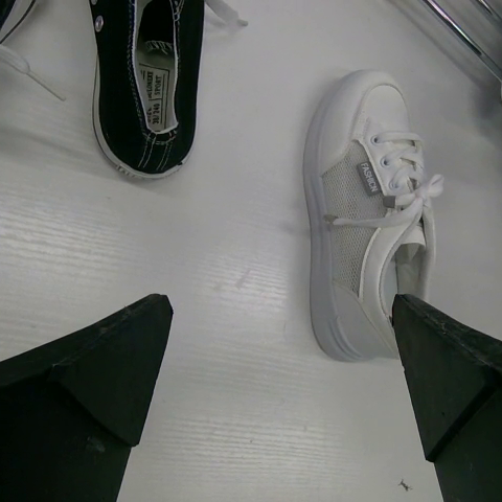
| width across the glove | No glove visible |
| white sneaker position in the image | column 372, row 209 |
